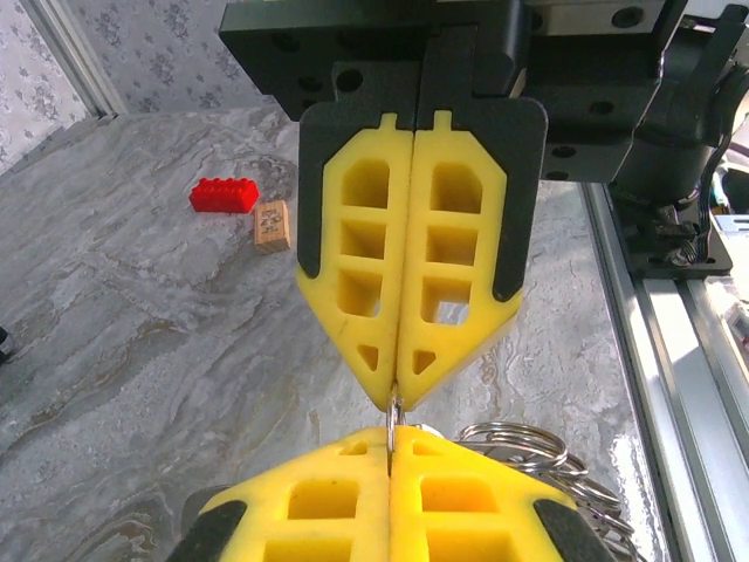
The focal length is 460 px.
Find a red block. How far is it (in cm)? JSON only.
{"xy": [214, 196], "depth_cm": 46.9}
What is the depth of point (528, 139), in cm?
9.0
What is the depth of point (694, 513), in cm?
23.6
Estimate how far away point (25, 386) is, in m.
0.353
